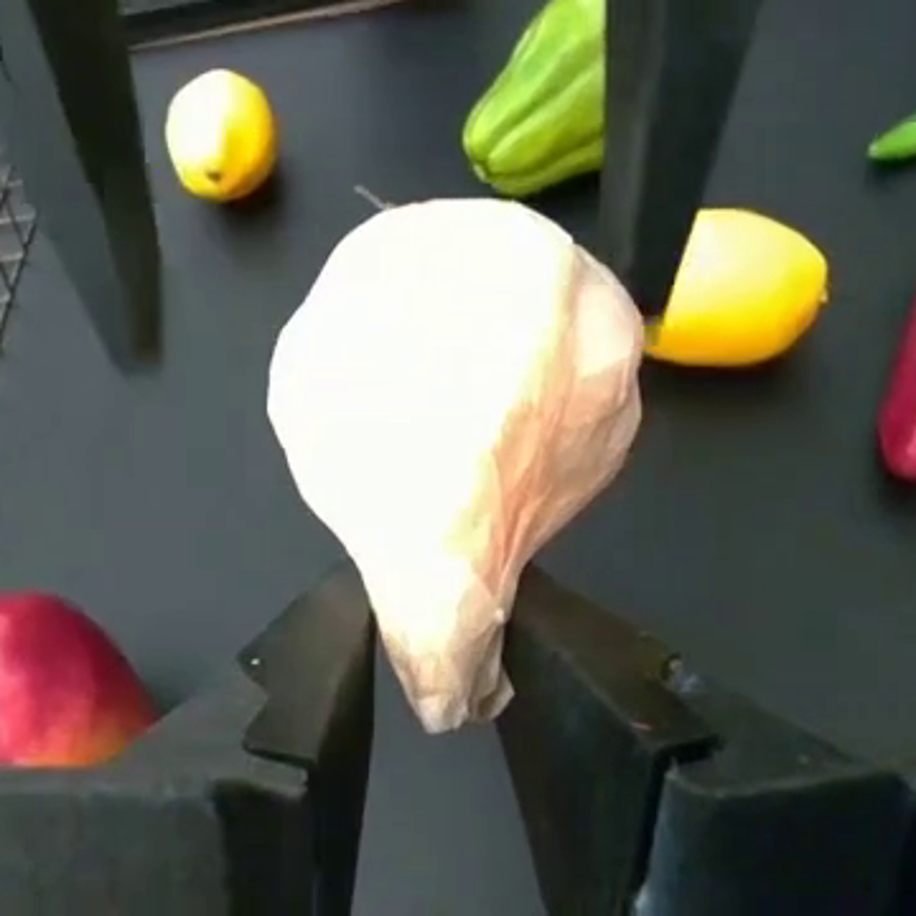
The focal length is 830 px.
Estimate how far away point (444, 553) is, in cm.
8.4
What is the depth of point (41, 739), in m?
0.199
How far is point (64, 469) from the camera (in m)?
0.338
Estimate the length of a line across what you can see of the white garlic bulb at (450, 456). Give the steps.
Real size ≈ 4.0 cm
Endpoints: (270, 370), (573, 515)
Apparent size = sqrt((573 - 270)^2 + (515 - 370)^2) = 336 px
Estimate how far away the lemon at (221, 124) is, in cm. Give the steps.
Real size ≈ 6.0 cm
Endpoints: (221, 69), (221, 199)
Apparent size = 199 - 69 = 130 px
Distance from the camera = focal length * real size / apparent size = 830 * 6.0 / 130 = 38.3 cm
